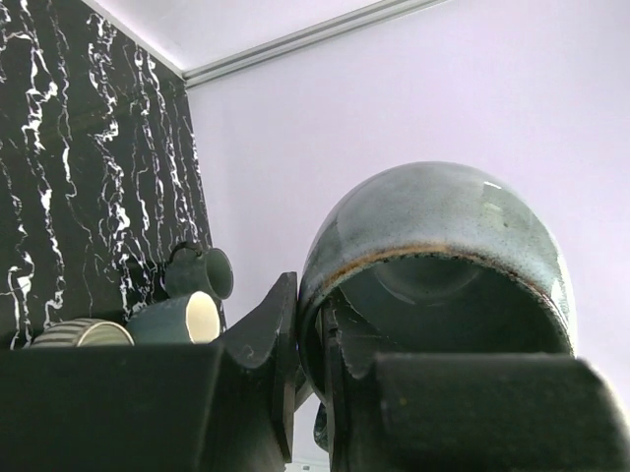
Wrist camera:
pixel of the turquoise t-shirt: can't see any turquoise t-shirt
cup (x, y): x=433, y=237
